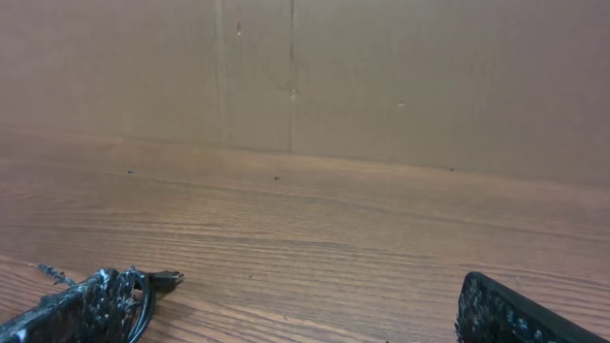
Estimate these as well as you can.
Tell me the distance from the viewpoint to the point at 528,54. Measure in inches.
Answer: 20.1in
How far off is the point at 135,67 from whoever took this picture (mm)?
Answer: 663mm
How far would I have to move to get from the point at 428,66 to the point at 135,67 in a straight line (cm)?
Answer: 55.9cm
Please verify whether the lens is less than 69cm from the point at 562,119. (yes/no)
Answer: Yes
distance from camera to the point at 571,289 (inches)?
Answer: 13.8in
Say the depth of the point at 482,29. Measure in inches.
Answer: 20.1in
